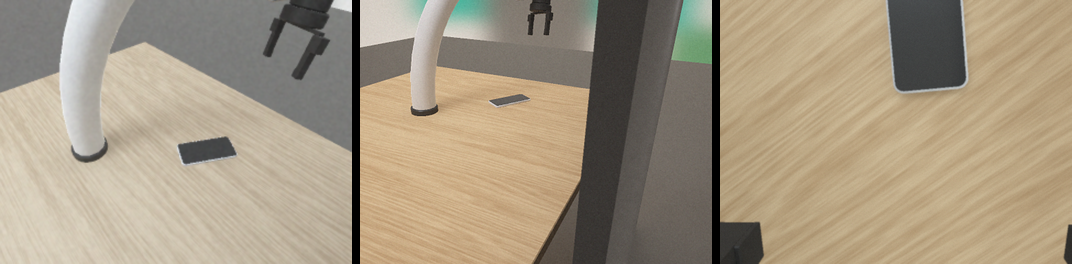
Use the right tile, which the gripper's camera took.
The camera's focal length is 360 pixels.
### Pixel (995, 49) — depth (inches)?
13.2 in.

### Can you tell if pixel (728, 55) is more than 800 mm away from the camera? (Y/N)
N.

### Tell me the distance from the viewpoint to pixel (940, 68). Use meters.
0.338 m.

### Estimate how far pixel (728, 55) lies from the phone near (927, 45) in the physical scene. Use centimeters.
21.3 cm.

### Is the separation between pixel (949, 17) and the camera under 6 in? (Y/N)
N.

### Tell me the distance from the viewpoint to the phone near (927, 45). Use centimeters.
33.8 cm.

